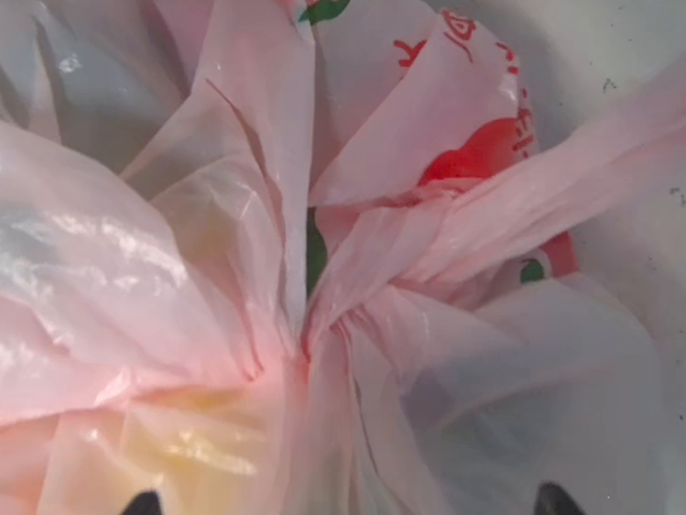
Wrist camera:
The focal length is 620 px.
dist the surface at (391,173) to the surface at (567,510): 9.5 cm
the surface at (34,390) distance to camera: 14.0 cm
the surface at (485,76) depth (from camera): 18.2 cm
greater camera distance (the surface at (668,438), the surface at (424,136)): The surface at (668,438)
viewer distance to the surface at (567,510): 9.2 cm
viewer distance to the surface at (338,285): 15.4 cm
